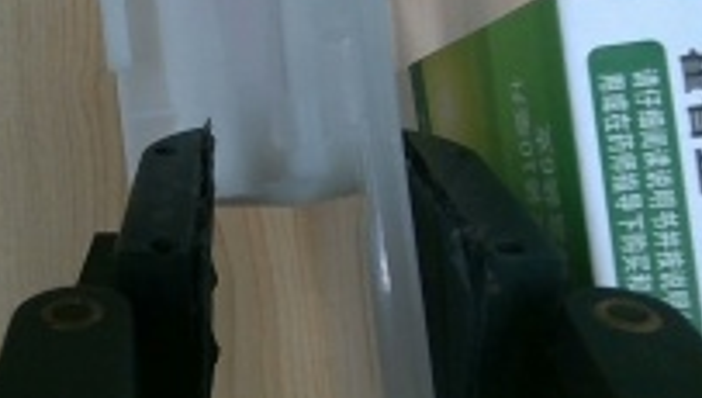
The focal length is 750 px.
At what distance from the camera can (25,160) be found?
16.7 centimetres

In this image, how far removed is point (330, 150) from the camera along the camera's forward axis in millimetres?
70

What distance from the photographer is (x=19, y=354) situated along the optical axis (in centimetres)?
6.1

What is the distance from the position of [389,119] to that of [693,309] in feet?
0.15

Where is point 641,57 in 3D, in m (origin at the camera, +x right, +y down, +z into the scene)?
(0.032, -0.016, 0.090)

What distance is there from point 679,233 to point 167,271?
0.06m

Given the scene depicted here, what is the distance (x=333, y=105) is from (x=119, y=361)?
0.097 ft

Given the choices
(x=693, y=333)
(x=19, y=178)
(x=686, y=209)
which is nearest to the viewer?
(x=693, y=333)

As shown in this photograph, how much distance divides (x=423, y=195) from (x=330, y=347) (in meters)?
0.10

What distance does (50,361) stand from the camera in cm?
6.1

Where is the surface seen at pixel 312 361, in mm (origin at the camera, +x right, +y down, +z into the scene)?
(-10, 38, 181)

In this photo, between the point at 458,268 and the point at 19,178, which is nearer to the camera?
the point at 458,268

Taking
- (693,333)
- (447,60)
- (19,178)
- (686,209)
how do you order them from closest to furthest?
(693,333) < (686,209) < (447,60) < (19,178)

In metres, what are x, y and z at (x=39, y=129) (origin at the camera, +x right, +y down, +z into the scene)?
(-0.073, -0.016, 0.167)

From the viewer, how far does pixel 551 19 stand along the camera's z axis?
91mm

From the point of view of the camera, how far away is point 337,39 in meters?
0.08

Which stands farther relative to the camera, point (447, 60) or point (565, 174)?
point (447, 60)

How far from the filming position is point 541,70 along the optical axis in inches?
3.75

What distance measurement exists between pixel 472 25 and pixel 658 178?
0.10 m

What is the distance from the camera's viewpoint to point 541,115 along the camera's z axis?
98 mm

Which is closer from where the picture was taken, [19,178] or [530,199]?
[530,199]

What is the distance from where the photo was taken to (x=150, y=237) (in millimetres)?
75
